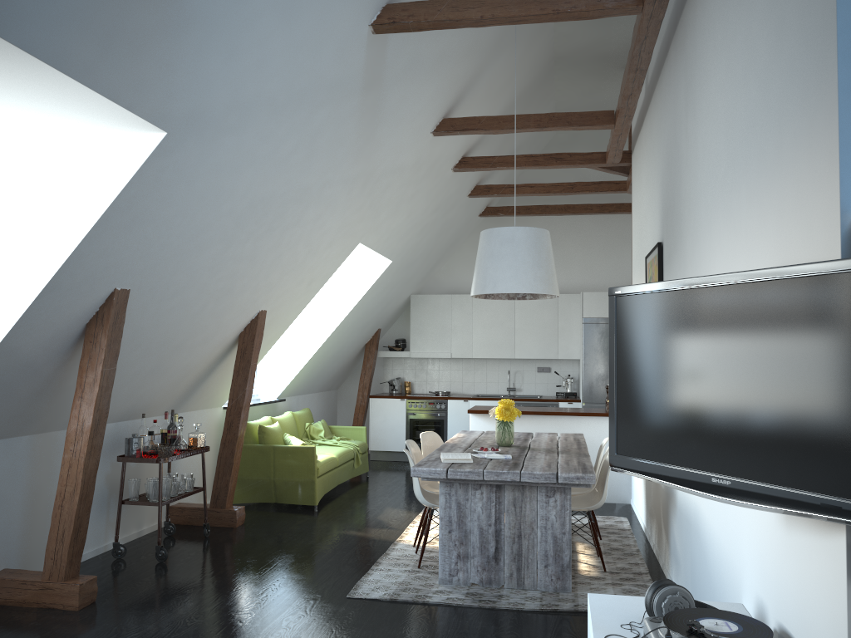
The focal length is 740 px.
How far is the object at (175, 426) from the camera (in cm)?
572.1
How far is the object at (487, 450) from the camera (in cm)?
533.1
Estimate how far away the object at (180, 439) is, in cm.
562.3
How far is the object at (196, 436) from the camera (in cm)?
591.8
